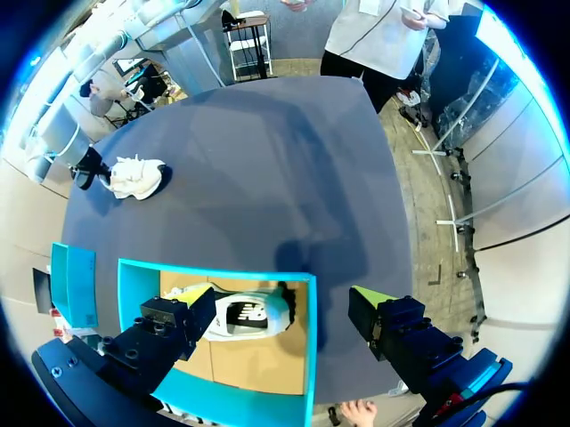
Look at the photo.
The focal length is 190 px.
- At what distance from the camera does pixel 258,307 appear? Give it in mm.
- 309mm
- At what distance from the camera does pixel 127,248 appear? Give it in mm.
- 422mm
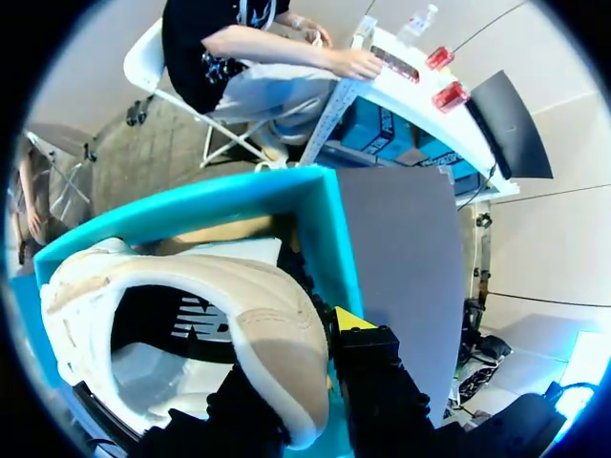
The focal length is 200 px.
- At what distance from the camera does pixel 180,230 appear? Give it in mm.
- 186mm
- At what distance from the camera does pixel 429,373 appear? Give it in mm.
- 311mm
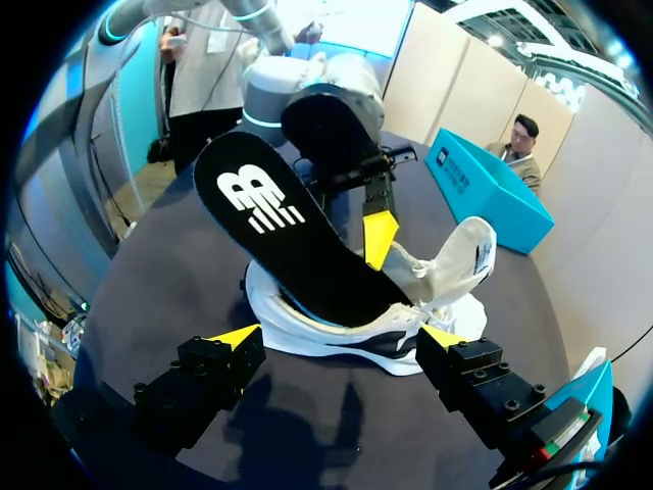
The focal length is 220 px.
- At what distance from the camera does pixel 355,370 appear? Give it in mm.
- 210mm
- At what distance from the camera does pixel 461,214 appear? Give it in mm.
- 436mm
